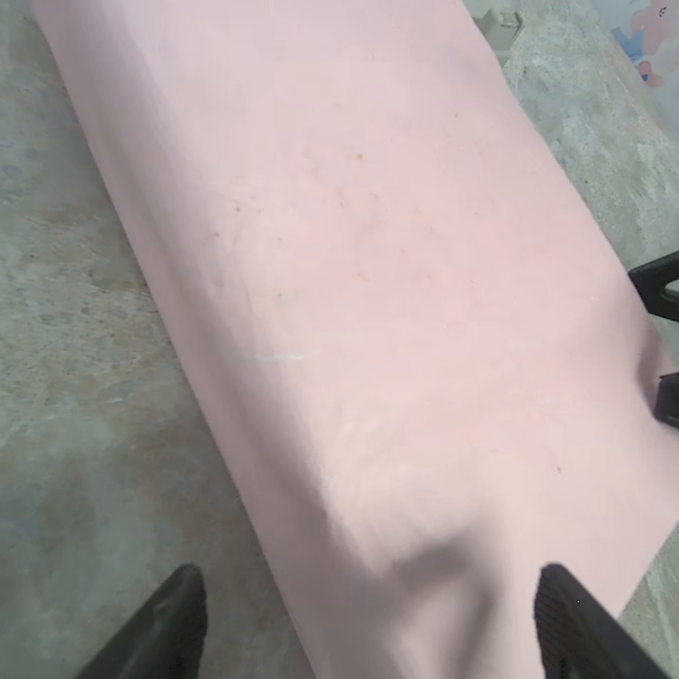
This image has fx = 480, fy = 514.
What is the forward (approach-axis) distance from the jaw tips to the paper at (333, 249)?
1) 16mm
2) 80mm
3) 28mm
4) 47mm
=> 4
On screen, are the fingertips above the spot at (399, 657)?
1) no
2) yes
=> 2
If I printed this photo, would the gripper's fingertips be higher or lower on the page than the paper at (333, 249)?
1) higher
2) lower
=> 2
